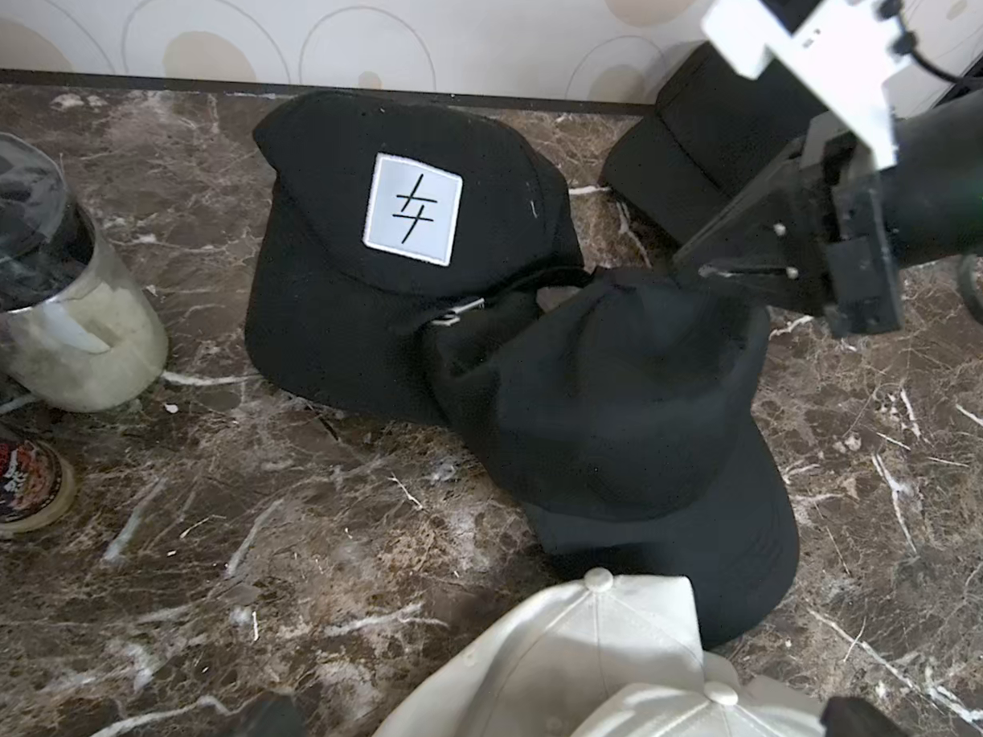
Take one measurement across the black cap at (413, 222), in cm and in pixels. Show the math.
Physical size ≈ 17.4 cm
Opposite edges: (386, 416), (431, 105)
Size in pixels = √((431 − 386)² + (416 − 105)²) = 314 px
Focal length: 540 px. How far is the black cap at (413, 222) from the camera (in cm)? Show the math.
Depth = focal length × physical size ÷ size in pixels = 540 × 17.4 ÷ 314 = 29.9 cm
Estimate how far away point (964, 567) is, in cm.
39.4
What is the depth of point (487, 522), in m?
0.311
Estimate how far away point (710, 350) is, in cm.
27.7
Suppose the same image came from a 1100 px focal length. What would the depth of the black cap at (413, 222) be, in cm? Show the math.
Depth = focal length × physical size ÷ size in pixels = 1100 × 17.4 ÷ 314 = 61.0 cm
